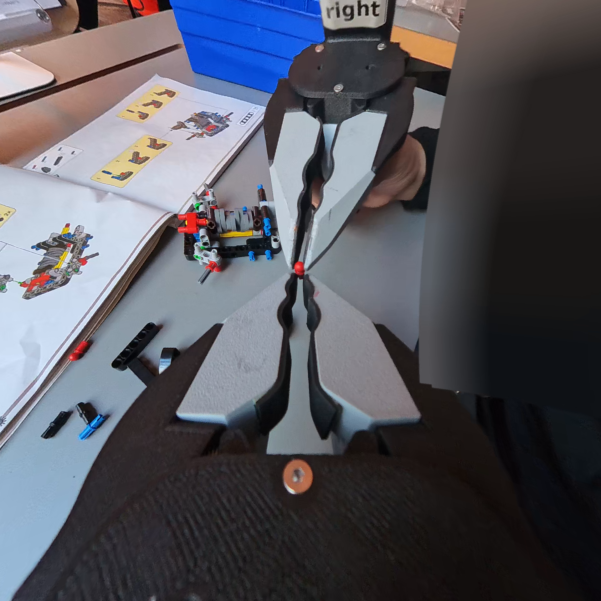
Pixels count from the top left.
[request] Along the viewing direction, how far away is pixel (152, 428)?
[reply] 0.062 m
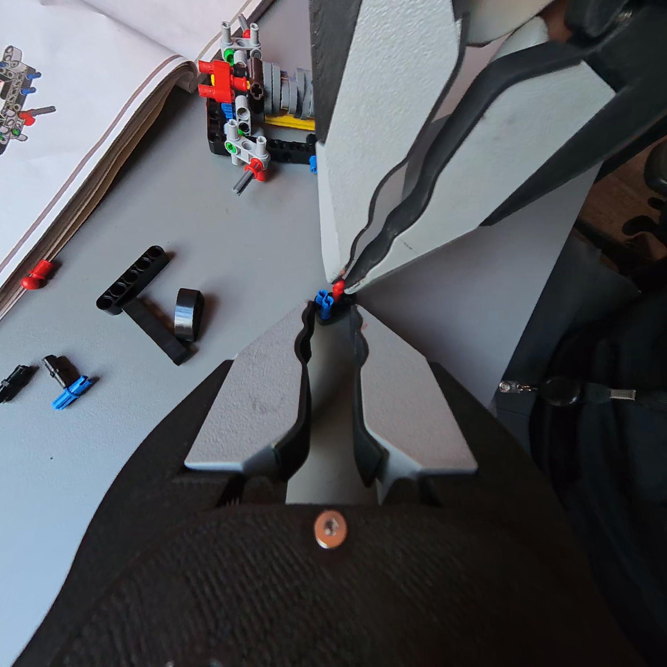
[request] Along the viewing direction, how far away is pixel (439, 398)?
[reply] 0.081 m
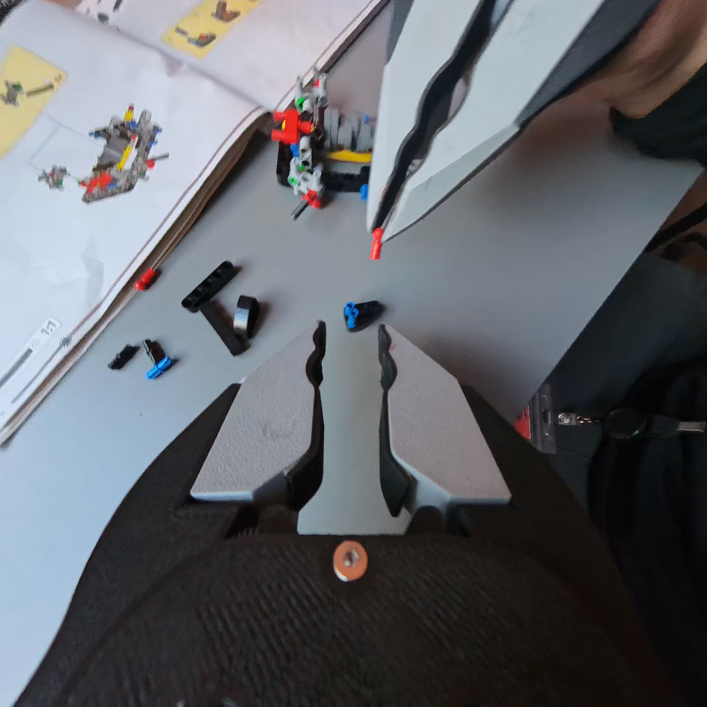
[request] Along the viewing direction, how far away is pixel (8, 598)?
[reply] 0.141 m
